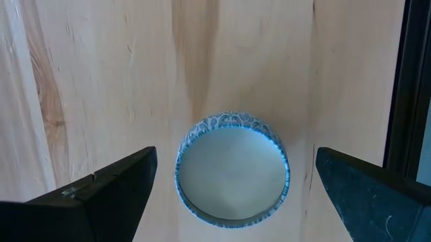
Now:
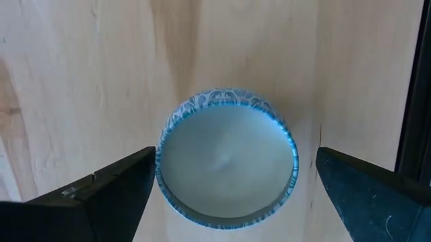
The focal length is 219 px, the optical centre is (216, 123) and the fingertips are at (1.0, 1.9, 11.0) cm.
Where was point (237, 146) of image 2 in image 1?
[240, 159]
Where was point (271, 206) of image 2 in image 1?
[267, 211]
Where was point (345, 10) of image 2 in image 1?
[332, 50]
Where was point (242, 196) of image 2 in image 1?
[243, 199]
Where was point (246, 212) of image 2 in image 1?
[247, 215]
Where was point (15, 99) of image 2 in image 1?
[62, 114]
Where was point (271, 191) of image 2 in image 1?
[268, 199]
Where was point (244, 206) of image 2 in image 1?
[246, 210]
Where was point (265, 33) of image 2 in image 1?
[266, 67]
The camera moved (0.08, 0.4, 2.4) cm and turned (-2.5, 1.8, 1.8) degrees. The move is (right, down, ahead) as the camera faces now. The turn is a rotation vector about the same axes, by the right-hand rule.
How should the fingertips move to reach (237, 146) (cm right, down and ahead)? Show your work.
In image 1: (240, 159)
Lens distortion: small
Without the rotation = (240, 159) rotated by (2.5, -1.8, -1.8) degrees = (234, 149)
Parallax in x = 234 - 237 = -3 px, too small to triangulate
Estimated depth ≈ 9.5 cm
Right of the camera = (x - centre x) · depth / focal length = (237 - 216) · 9.5 / 219 = 0.9 cm
Down from the camera = (y - centre y) · depth / focal length = (146 - 123) · 9.5 / 219 = 1.0 cm
Offset = (right, down, depth) - fingertips = (0.9, 1.0, 9.5) - (1.0, 1.9, 11.0) = (-0.1, -0.9, -1.5) cm
Would closing now pinch that exact spot? maybe
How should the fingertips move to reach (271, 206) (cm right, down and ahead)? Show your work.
In image 1: (267, 211)
Lens distortion: small
Without the rotation = (267, 211) rotated by (2.5, -1.8, -1.8) degrees = (262, 198)
Parallax in x = 262 - 271 = -9 px, too small to triangulate
Estimated depth ≈ 9.7 cm
Right of the camera = (x - centre x) · depth / focal length = (271 - 216) · 9.7 / 219 = 2.4 cm
Down from the camera = (y - centre y) · depth / focal length = (206 - 123) · 9.7 / 219 = 3.7 cm
Offset = (right, down, depth) - fingertips = (2.4, 3.7, 9.7) - (1.0, 1.9, 11.0) = (1.4, 1.8, -1.3) cm
Would closing now pinch that exact spot? maybe
